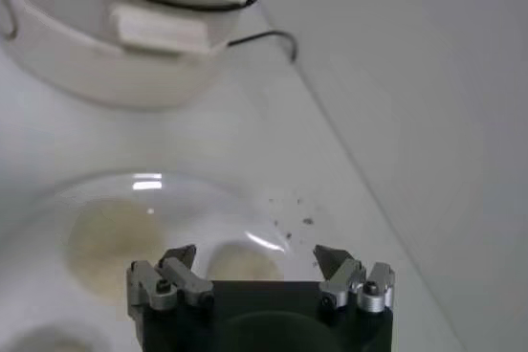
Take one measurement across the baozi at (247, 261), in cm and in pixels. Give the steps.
Physical span: about 7.0 cm
Edge pixels: (209, 261), (273, 261)
Apparent span = 273 - 209 = 64 px
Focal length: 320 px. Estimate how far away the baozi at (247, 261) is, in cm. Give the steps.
Distance from the camera = focal length * physical span / apparent span = 320 * 7.0 / 64 = 35.0 cm
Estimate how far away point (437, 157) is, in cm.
41.8
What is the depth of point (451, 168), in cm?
40.6
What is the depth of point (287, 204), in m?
0.418
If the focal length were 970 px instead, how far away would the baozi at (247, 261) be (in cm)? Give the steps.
Distance from the camera = focal length * physical span / apparent span = 970 * 7.0 / 64 = 106.1 cm
